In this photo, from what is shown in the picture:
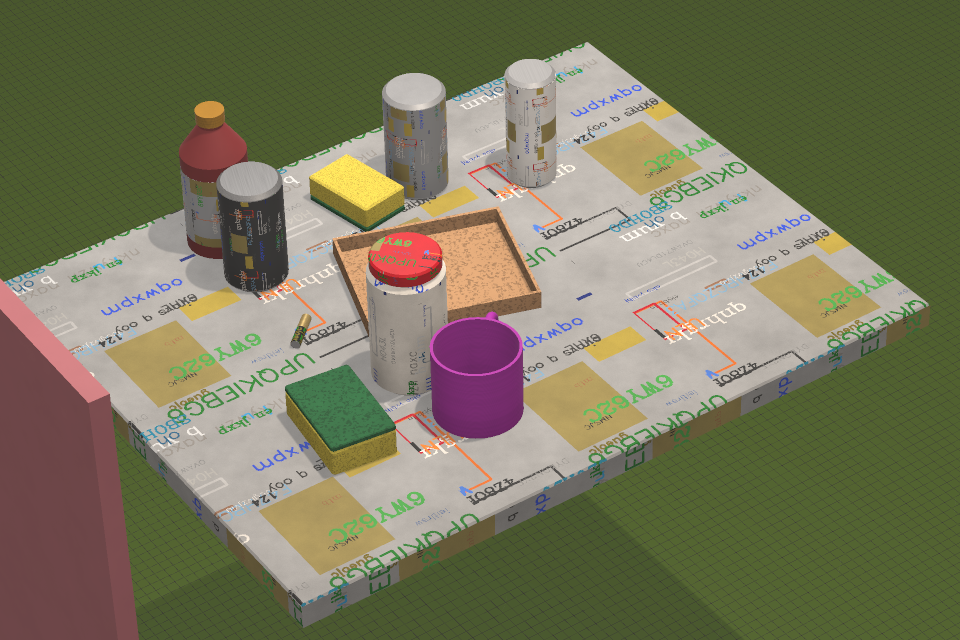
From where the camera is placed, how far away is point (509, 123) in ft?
11.264

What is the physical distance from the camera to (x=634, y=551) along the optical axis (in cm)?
417.1

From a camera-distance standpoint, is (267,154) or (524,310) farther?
(267,154)

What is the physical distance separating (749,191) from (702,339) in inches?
9.95

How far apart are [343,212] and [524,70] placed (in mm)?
239

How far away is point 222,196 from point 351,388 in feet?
0.842

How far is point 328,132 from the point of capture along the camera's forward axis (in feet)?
16.061

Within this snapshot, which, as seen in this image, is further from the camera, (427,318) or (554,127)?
(554,127)

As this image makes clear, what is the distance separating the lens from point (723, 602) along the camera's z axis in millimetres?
4095

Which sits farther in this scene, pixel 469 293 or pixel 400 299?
pixel 469 293

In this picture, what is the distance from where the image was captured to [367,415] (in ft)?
10.295

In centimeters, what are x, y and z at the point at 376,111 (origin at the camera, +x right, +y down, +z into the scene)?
(-15.5, -31.2, 493.5)

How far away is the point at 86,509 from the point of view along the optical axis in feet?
9.159

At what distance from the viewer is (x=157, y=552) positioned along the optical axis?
13.739 feet

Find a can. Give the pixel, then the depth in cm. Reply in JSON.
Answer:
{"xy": [416, 134], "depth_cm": 340.6}

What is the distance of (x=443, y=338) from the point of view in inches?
125.07

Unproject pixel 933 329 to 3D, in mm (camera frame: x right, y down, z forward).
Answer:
(620, 13, 4505)

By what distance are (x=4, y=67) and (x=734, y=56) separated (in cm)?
111.7
